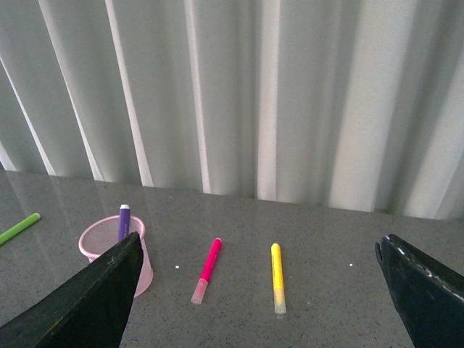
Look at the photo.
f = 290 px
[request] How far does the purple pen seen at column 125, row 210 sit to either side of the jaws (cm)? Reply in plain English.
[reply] The left-right offset of the purple pen seen at column 125, row 210 with respect to the end effector is 15.9 cm to the left.
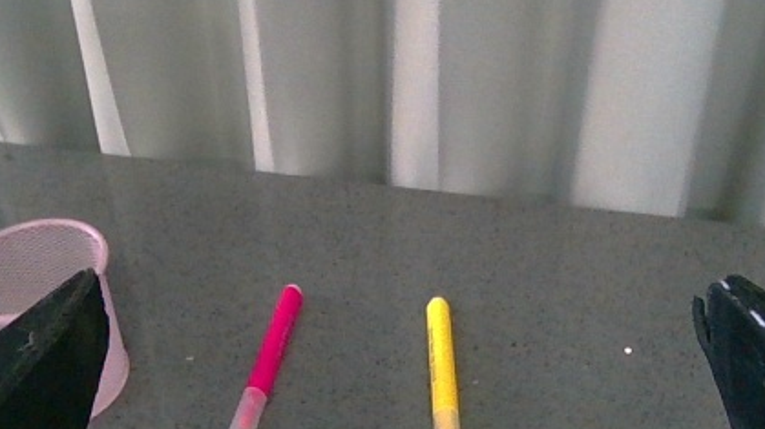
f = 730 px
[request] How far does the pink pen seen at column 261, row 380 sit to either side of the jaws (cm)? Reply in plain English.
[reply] The left-right offset of the pink pen seen at column 261, row 380 with respect to the end effector is 5.3 cm to the left.
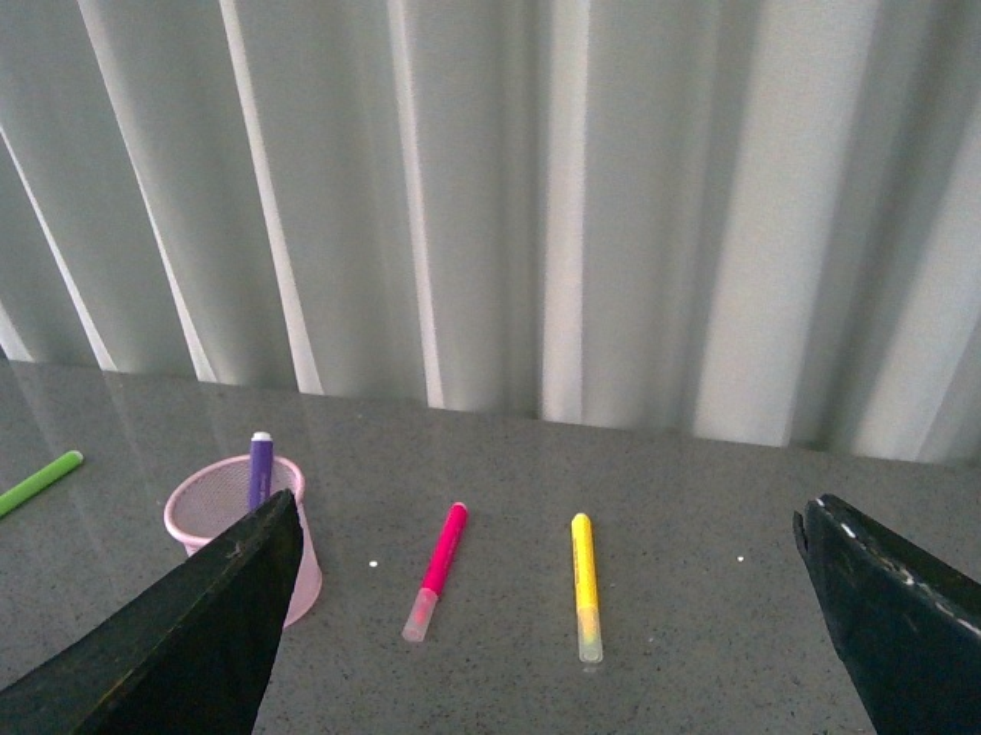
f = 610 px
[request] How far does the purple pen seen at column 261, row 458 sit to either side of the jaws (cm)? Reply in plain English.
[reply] The left-right offset of the purple pen seen at column 261, row 458 with respect to the end effector is 16.5 cm to the left.
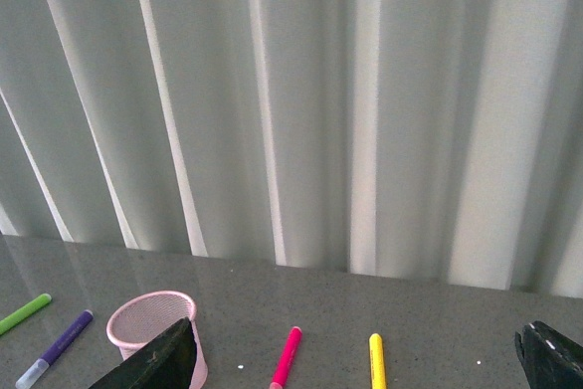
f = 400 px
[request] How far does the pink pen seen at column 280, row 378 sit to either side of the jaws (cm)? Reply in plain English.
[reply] The left-right offset of the pink pen seen at column 280, row 378 with respect to the end effector is 5.3 cm to the left.
